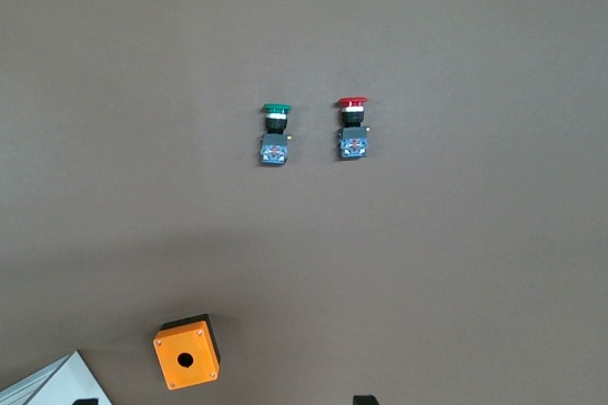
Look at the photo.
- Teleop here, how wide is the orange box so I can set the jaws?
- around 0.080 metres
